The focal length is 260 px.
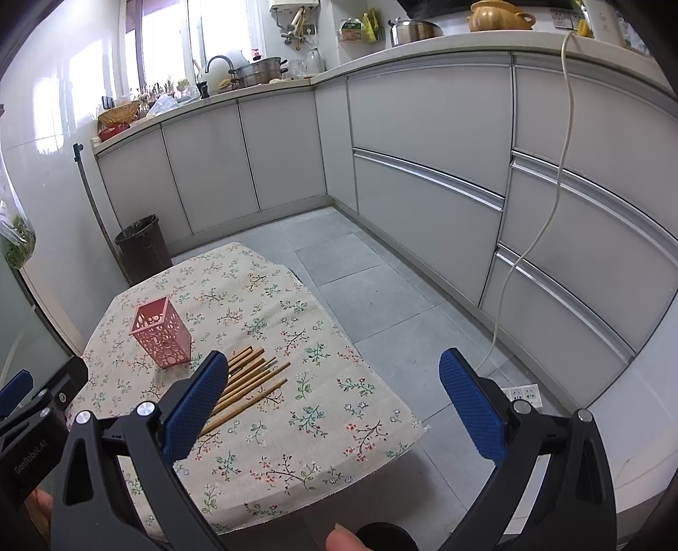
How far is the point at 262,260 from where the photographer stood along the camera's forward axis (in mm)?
658

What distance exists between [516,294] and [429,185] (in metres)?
0.386

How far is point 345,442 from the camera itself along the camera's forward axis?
0.277m

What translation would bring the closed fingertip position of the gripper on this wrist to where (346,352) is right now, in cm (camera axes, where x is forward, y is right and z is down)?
(26.6, 1.7, 7.6)

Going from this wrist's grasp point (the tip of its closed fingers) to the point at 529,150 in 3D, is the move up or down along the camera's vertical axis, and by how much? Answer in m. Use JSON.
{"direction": "up", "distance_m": 0.286}

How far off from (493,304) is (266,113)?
129.8 centimetres

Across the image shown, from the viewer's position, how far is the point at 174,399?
0.070 meters

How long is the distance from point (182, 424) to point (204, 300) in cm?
51.5

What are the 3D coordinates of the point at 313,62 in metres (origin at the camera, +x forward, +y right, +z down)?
(1.320, -0.143, -1.498)

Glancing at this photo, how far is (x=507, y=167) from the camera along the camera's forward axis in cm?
42.1

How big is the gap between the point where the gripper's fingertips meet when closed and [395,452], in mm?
230

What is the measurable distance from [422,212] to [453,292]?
270 millimetres

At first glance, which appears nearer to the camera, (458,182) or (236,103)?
(458,182)

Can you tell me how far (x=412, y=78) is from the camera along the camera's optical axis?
1.760ft

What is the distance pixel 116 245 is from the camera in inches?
38.24

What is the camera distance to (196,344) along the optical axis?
0.432 m

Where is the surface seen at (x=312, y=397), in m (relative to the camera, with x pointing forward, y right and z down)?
(0.335, -0.031, 0.162)

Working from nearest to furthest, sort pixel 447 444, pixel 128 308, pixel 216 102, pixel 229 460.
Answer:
pixel 229 460 < pixel 447 444 < pixel 128 308 < pixel 216 102

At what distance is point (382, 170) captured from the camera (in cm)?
87.9

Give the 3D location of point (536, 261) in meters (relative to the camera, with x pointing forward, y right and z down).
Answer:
(0.427, 0.425, -0.040)

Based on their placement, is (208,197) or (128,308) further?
(208,197)

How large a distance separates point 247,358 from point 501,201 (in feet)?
1.957

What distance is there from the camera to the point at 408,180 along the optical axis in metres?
0.770

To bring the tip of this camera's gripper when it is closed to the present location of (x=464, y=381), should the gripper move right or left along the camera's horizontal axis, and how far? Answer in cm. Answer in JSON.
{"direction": "right", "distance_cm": 4.9}

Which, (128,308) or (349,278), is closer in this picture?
(128,308)

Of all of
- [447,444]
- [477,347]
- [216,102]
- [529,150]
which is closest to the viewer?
[529,150]

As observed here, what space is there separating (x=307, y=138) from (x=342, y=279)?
835 millimetres
